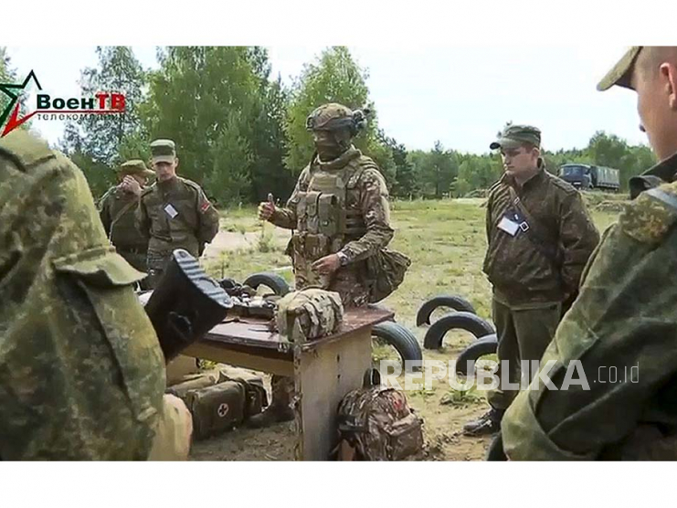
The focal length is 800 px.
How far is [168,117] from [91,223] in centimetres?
125

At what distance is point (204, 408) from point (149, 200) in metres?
0.92

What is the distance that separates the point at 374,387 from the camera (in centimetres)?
287

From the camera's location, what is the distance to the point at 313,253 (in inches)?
138

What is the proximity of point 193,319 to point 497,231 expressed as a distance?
5.72ft

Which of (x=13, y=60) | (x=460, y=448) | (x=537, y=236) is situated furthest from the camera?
(x=537, y=236)

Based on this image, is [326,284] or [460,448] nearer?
[460,448]

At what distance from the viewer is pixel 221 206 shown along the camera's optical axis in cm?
285

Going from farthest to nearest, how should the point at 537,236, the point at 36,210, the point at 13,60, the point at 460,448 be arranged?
the point at 537,236, the point at 460,448, the point at 13,60, the point at 36,210

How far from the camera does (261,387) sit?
3.50 m

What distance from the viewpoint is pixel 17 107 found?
171cm

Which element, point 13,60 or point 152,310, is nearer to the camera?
point 152,310

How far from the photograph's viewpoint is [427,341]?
3149 mm

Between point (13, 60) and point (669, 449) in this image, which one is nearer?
point (669, 449)

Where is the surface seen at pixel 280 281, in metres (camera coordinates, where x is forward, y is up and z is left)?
(3.22, -0.11, 0.23)

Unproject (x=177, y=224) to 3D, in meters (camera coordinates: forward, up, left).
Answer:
(3.24, 0.12, 0.66)

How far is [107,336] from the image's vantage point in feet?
4.17

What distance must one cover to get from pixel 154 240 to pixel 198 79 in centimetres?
115

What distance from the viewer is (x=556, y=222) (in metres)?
2.98

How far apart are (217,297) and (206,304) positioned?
3 cm

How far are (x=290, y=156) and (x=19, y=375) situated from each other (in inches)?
75.8

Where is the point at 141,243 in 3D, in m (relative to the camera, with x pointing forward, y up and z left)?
(3.05, 0.04, 0.76)

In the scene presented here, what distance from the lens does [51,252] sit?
126cm
